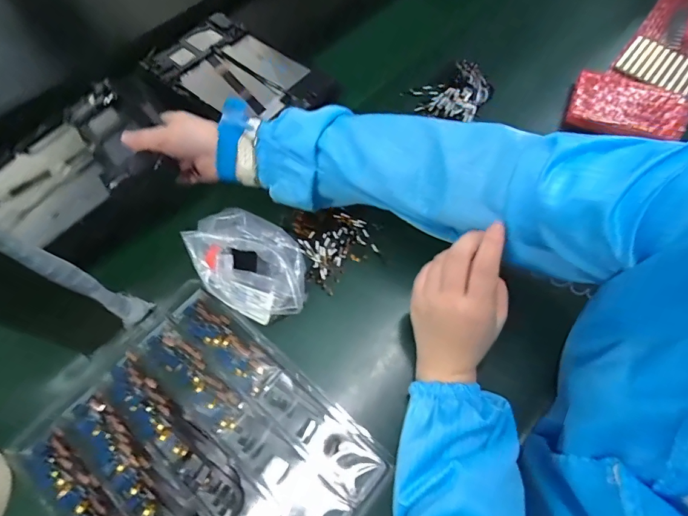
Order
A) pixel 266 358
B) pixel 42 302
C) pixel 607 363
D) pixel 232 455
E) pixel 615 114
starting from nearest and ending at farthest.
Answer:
pixel 607 363, pixel 42 302, pixel 232 455, pixel 266 358, pixel 615 114

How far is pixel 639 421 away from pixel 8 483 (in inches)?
19.32

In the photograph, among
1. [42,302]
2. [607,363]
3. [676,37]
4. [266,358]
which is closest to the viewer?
[607,363]

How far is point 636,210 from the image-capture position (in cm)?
23.0

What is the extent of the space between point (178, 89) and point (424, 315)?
1.454 ft

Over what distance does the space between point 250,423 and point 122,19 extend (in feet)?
3.893

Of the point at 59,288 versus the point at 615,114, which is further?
the point at 615,114

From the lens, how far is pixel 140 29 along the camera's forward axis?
111.2 cm

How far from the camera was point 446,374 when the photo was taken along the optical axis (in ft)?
1.064

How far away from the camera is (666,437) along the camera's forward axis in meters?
0.213

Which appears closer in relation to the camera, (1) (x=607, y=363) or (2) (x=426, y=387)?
(1) (x=607, y=363)

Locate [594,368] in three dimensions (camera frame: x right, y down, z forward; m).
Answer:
(0.188, 0.083, 0.288)

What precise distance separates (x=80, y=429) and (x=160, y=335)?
10.1cm

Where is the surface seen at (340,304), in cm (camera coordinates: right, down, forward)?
(-0.3, 4.8, 40.9)

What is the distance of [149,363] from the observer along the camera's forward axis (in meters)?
0.384

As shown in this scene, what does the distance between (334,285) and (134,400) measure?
217 mm

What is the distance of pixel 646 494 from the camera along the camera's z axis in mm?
212

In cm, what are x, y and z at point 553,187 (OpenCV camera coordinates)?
(14.4, -4.8, 26.6)

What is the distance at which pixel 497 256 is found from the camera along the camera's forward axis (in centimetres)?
28.6

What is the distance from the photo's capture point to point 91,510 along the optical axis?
33.0cm

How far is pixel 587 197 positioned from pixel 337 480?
29.1cm

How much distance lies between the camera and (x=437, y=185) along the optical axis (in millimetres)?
321
